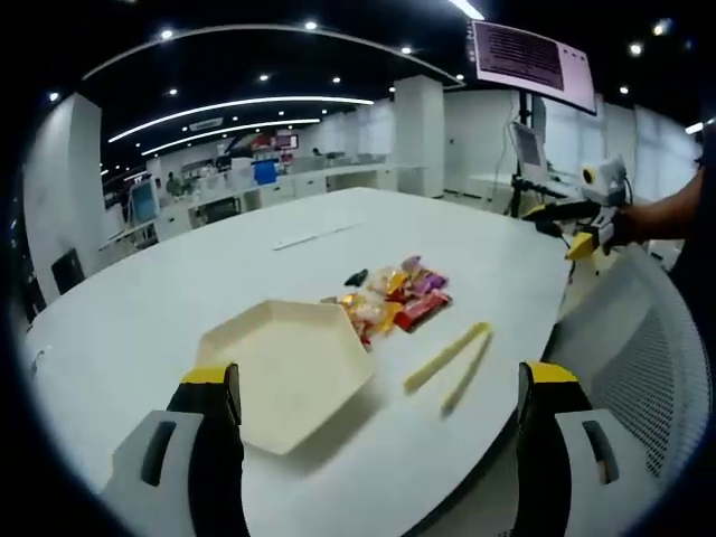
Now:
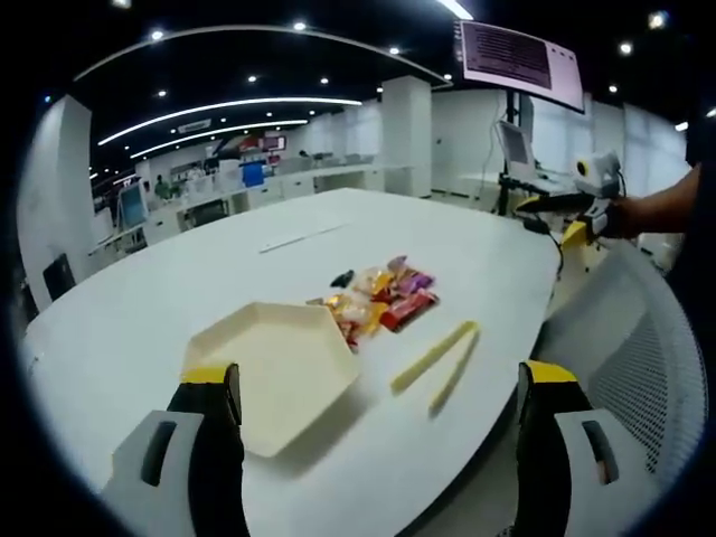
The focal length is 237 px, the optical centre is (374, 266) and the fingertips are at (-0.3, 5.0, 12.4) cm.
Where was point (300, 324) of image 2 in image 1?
[314, 323]
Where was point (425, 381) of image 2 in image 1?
[437, 381]
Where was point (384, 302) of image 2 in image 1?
[398, 302]
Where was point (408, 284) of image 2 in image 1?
[423, 284]
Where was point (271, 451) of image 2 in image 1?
[283, 449]
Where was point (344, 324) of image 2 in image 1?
[358, 323]
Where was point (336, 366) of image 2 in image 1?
[349, 365]
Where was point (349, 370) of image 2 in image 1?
[362, 371]
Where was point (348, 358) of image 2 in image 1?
[361, 357]
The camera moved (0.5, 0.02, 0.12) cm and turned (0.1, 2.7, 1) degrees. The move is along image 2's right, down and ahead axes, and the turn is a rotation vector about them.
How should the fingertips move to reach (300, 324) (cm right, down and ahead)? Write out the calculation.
In image 1: (314, 323)
Lens distortion: small
With the camera's turn undone = (314, 323) rotated by (-0.1, -2.7, -1) degrees = (303, 325)
Shift in x = 303 − 300 = 3 px, too small to triangulate
Depth ≈ 29.9 cm
Right of the camera ≈ -9.8 cm
Down from the camera ≈ 7.8 cm
From the fingertips = (right, down, depth) − fingertips = (-9.8, 7.8, 29.9) − (-0.3, 5.0, 12.4) = (-9.5, 2.8, 17.5) cm
Between the fingers? no
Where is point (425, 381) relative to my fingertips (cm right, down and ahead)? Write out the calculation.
In image 1: (437, 381)
Lens distortion: too large to triangulate
Depth ≈ 22.8 cm
Right of the camera ≈ 5.5 cm
Down from the camera ≈ 12.2 cm
From the fingertips = (right, down, depth) − fingertips = (5.5, 12.2, 22.8) − (-0.3, 5.0, 12.4) = (5.8, 7.2, 10.4) cm
Between the fingers? no
